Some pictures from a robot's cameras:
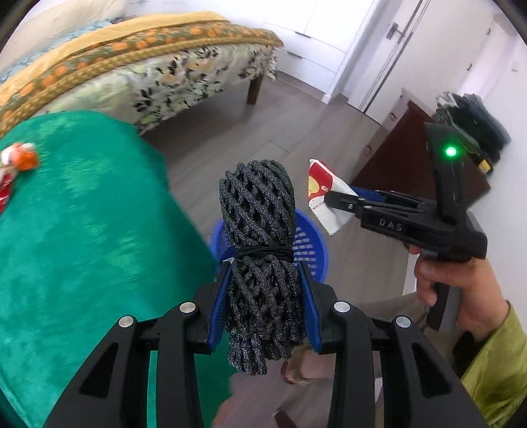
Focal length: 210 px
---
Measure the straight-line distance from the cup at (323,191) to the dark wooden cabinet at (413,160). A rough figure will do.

678 millimetres

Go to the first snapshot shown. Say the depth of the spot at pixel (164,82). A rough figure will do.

524 millimetres

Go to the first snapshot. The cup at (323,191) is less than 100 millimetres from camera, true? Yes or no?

no

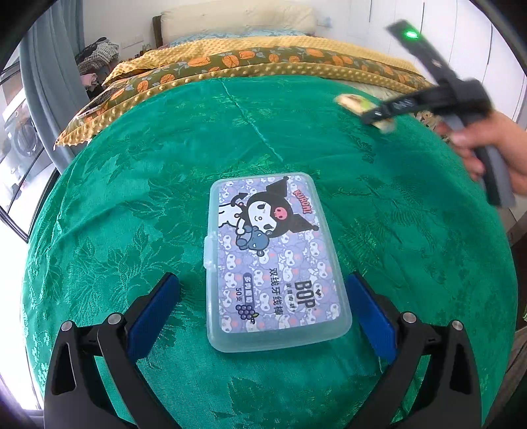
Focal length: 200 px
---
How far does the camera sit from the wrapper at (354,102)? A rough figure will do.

233 millimetres

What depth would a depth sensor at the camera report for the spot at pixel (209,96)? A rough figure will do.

268 millimetres

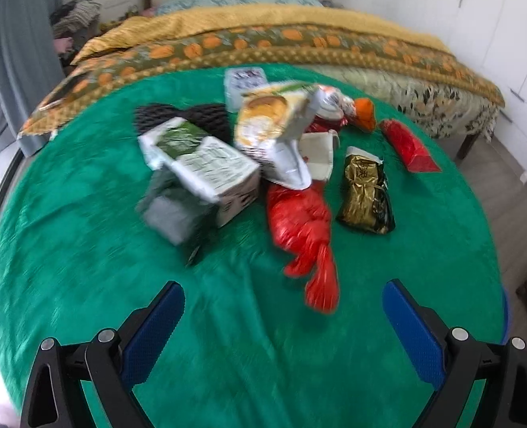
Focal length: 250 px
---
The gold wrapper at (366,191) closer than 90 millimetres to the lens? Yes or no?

no

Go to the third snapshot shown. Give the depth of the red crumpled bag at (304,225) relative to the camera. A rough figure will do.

165 millimetres

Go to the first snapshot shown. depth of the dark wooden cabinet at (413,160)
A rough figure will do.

640 millimetres

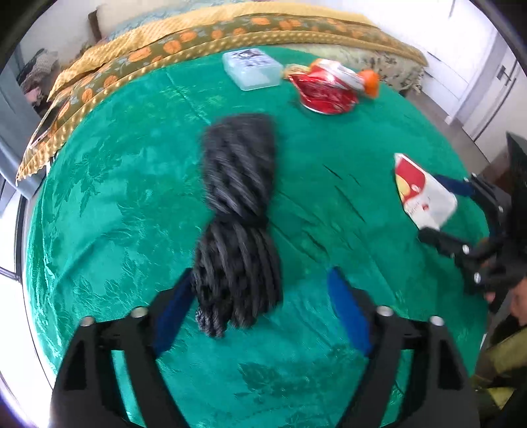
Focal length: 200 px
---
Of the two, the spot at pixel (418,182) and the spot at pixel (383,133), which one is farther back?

the spot at pixel (383,133)

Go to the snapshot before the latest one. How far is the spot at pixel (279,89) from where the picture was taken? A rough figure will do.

190 millimetres

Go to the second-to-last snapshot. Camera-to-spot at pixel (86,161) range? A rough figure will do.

253 millimetres

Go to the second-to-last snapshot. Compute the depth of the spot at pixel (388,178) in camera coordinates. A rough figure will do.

242 millimetres

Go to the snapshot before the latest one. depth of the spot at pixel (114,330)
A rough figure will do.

68 millimetres

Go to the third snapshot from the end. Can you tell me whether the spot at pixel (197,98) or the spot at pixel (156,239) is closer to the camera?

the spot at pixel (156,239)

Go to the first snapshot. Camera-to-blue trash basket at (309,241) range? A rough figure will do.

500 millimetres

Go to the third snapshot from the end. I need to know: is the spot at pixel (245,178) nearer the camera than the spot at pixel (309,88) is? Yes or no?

yes

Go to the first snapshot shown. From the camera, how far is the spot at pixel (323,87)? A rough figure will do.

1503 millimetres

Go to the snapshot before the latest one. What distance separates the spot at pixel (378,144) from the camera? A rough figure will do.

281 millimetres

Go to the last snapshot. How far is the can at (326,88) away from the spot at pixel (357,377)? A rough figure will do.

280 millimetres

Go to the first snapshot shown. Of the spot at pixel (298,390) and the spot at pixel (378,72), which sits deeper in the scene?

the spot at pixel (378,72)

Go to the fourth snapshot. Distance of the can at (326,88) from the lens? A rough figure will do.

191 millimetres

